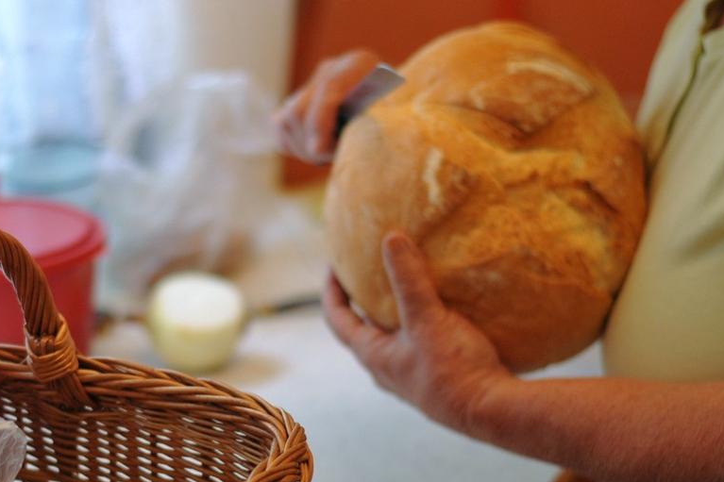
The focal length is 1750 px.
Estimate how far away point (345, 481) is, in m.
1.554
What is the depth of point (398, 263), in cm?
130.0
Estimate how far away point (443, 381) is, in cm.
131.4
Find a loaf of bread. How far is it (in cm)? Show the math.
Position in the image: (494, 191)
Edges: (407, 64), (597, 336)
Span in pixels = sqrt((597 - 407)^2 + (336 - 64)^2) = 332 px
Actual span: about 24.7 cm
Distance = focal length * actual span / span in pixels = 1750 * 24.7 / 332 = 130.2 cm
